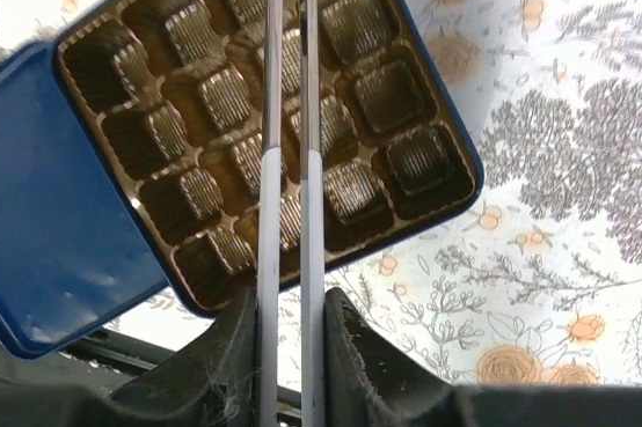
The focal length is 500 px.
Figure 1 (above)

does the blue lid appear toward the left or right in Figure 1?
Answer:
Left
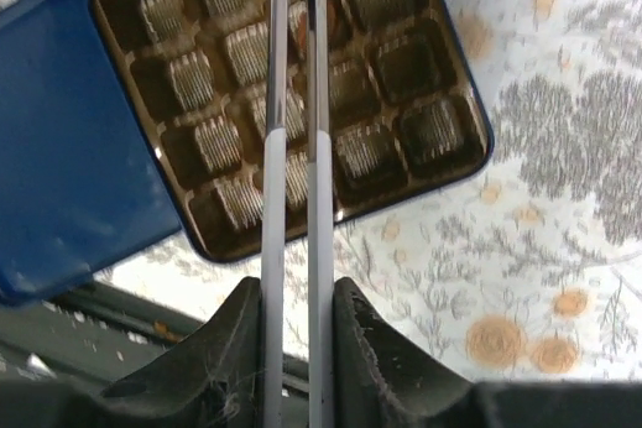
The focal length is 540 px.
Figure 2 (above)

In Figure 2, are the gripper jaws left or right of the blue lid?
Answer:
Right
